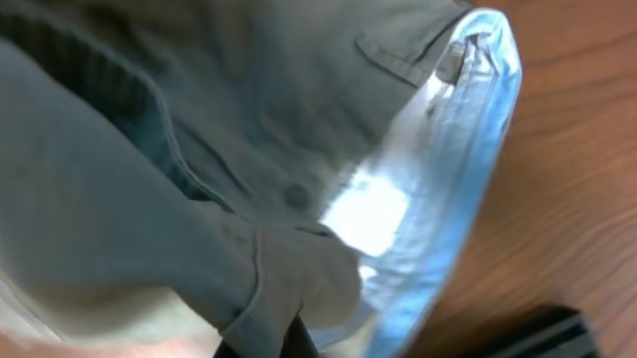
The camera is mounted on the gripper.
1. What depth does the camera see the point at (464, 283) at?
1) 56 centimeters 2) 32 centimeters
2
2. Would you say the point at (292, 38) lies more than 10 centimeters from where the camera is?
1) Yes 2) No
1
3. In this picture, how far from the camera is the point at (525, 206)?
1) 18 centimeters 2) 34 centimeters
2
4. i need the depth for the point at (372, 319)
1) 31 centimeters 2) 8 centimeters 3) 15 centimeters
1
5. How far does the camera sit from the point at (484, 340)?
1) 64 centimeters 2) 32 centimeters 3) 128 centimeters
2
6. does the point at (433, 115) sit further than 77 centimeters away from the lens
1) Yes 2) No
2
7. Need depth of the point at (104, 16) from the camera.
1) 28 centimeters 2) 60 centimeters
1
